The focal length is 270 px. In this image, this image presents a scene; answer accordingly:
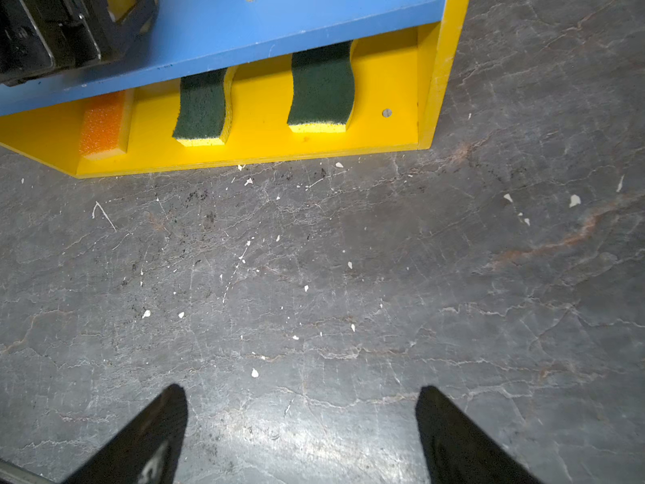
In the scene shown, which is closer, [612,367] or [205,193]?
[612,367]

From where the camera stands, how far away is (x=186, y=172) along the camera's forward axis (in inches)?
13.88

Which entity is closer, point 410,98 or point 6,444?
point 410,98

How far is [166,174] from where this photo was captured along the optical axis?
0.360m

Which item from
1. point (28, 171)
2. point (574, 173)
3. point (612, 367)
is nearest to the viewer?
point (612, 367)

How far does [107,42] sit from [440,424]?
24.5 centimetres

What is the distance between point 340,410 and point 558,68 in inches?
14.25

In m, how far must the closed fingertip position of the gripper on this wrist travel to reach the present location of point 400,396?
0.183

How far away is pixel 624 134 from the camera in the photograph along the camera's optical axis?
0.816ft

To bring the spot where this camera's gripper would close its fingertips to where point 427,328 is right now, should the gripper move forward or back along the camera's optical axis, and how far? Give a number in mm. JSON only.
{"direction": "forward", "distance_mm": 156}

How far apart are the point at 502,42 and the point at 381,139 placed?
15.3 centimetres

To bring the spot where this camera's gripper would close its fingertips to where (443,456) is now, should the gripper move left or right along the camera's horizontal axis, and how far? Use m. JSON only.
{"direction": "right", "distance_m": 0.045}

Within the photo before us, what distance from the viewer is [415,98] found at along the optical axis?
0.938 ft

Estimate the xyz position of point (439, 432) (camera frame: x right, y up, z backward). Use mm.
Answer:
(36, -55, -87)

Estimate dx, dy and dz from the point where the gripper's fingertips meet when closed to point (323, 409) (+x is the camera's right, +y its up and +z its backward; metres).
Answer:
(0.009, -0.095, -0.159)

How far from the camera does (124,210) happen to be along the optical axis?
1.197 feet

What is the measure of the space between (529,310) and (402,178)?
152 mm

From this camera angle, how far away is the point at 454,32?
167mm

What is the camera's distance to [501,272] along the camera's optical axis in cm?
24.6

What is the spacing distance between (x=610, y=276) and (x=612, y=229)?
0.118ft

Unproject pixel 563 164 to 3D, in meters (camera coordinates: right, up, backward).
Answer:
(0.209, 0.064, -0.254)

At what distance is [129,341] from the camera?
1.041ft

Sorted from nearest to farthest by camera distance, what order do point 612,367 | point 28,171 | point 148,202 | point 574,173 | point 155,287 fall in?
1. point 612,367
2. point 574,173
3. point 155,287
4. point 148,202
5. point 28,171

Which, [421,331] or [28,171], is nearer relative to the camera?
[421,331]

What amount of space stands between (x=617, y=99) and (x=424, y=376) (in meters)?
0.280

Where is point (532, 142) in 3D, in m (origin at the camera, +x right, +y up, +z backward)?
(0.191, 0.085, -0.264)

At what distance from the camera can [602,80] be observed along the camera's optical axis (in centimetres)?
26.2
